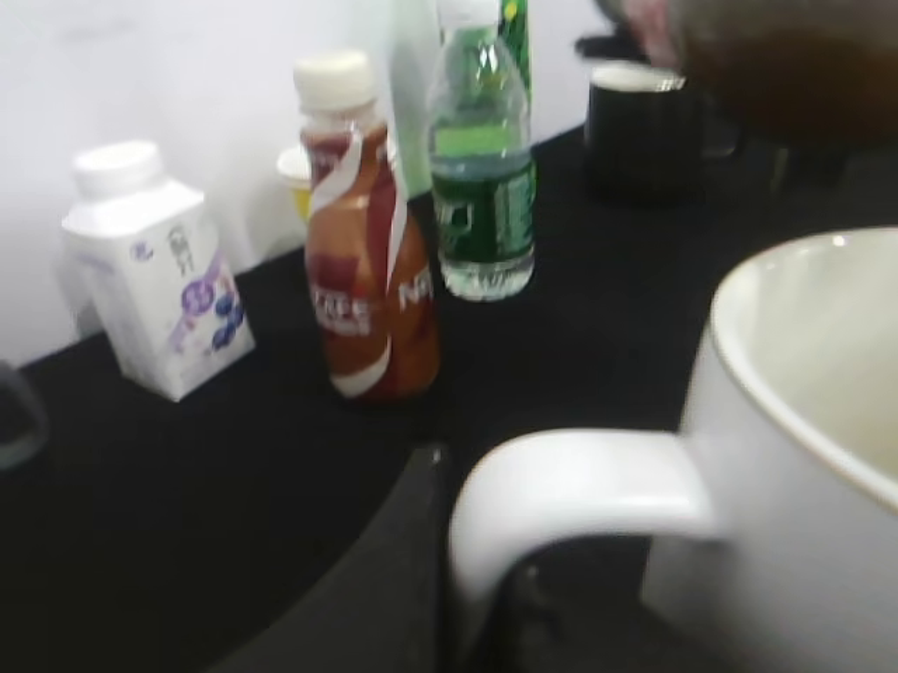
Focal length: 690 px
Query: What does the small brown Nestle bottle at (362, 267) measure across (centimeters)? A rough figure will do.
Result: I'd estimate 5 centimeters.
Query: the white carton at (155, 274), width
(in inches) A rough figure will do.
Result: About 3 inches across.
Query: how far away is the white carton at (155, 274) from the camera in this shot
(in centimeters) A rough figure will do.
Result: Approximately 33 centimeters.
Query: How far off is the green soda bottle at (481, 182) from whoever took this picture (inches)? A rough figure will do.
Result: About 15 inches from the camera.
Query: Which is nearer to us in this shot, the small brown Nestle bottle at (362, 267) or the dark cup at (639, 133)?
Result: The small brown Nestle bottle is closest.
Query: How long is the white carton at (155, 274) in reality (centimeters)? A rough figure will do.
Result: I'd say 12 centimeters.
